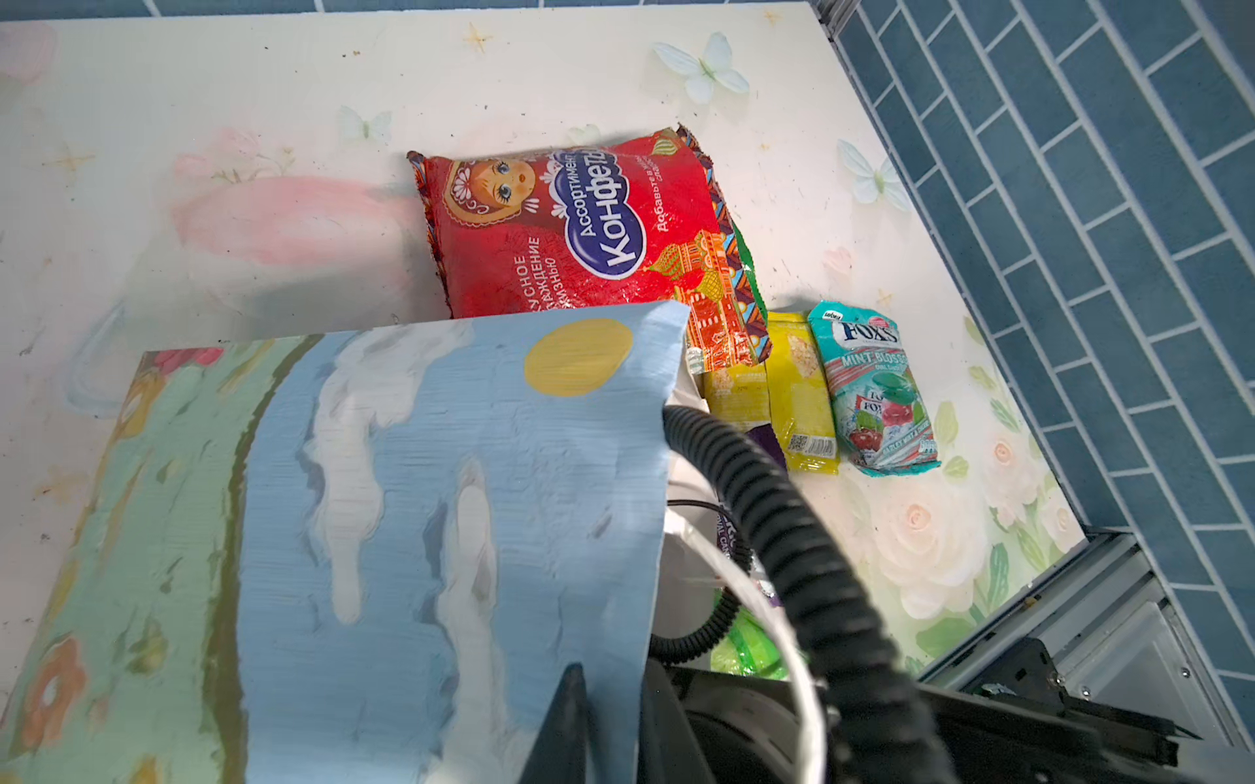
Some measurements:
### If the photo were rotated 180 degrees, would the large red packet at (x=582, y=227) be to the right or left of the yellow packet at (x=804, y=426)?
right

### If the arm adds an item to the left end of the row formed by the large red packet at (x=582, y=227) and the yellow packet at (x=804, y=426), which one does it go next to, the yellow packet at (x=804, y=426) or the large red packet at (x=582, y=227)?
the large red packet

